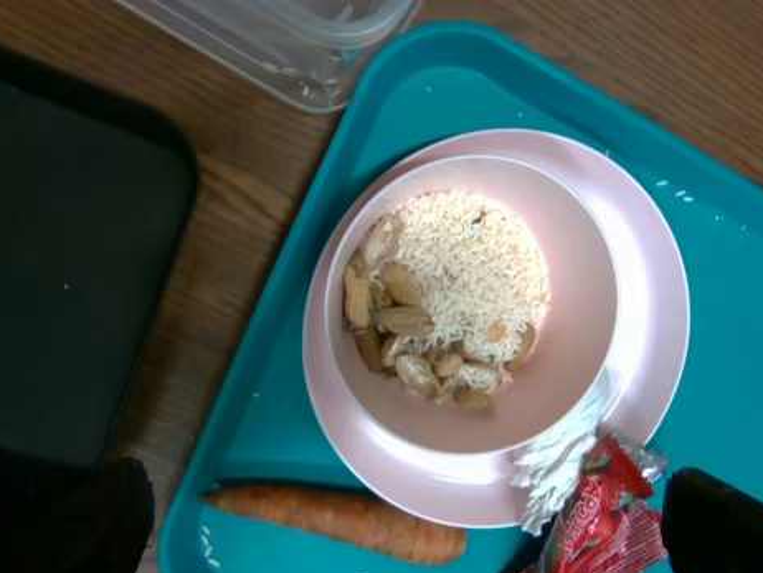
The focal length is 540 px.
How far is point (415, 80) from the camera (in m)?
0.243
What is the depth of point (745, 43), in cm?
27.6
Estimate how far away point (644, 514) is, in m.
0.236
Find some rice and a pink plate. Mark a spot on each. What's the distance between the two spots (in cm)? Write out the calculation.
Rice: at (468, 250), depth ≈ 24.0 cm
Pink plate: at (450, 487), depth ≈ 26.4 cm
Offset in the image plane ≈ 11.5 cm
Depth offset = 26.4 − 24.0 = 2.4 cm
Straight-line distance = √(offset in the image plane² + depth offset²) = √(11.5² + 2.4²) = 11.7 cm
